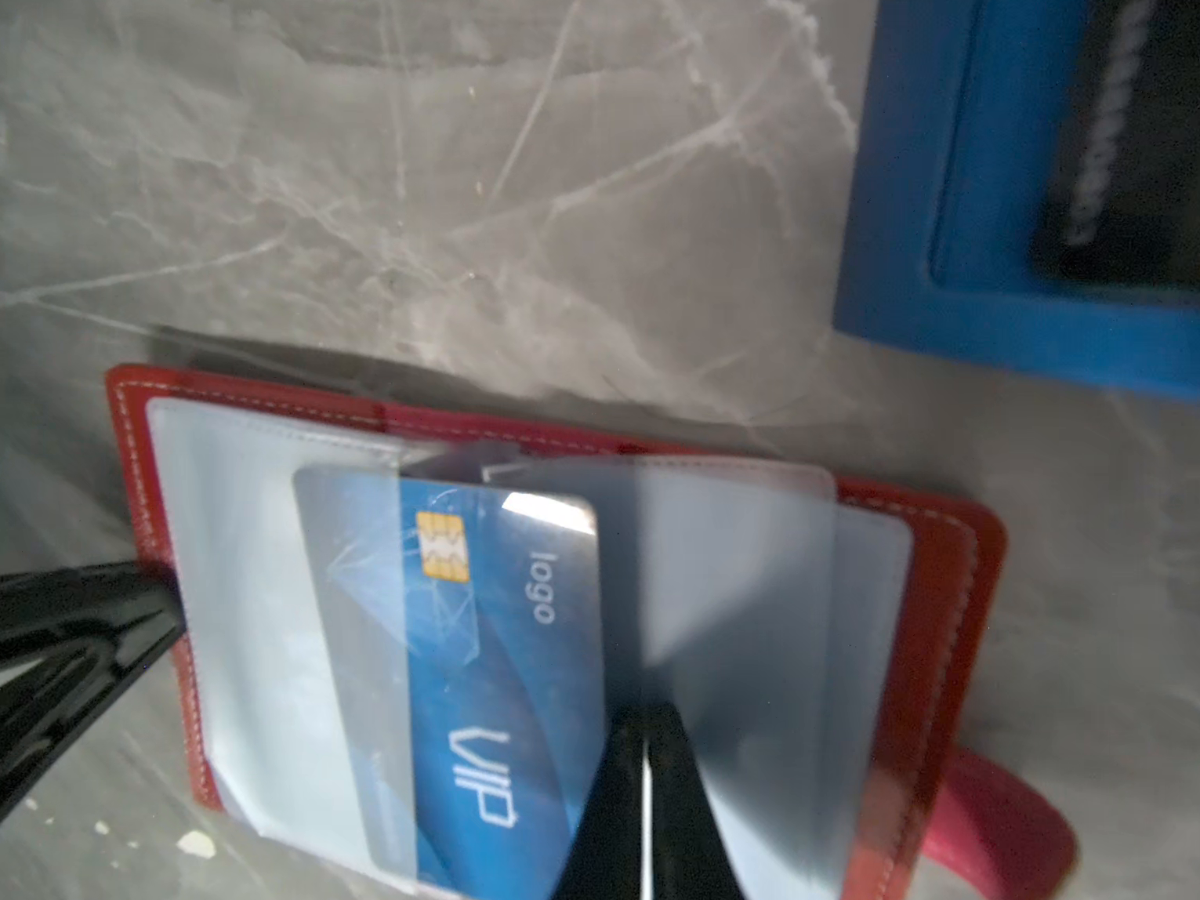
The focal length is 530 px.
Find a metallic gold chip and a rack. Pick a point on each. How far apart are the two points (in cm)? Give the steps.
Metallic gold chip: pixel (442, 549), depth ≈ 9.0 cm
Rack: pixel (906, 221), depth ≈ 5.9 cm
Offset across the image ≈ 7.4 cm
Depth offset = 9.0 - 5.9 = 3.1 cm
Distance = √(offset across the image² + depth offset²) = √(7.4² + 3.1²) = 8.0 cm
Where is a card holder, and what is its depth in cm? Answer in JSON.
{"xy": [951, 628], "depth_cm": 8.0}
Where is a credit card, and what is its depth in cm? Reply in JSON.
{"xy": [505, 670], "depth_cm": 9.3}
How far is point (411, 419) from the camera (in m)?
0.09
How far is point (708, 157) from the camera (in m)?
0.08
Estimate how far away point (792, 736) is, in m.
0.09
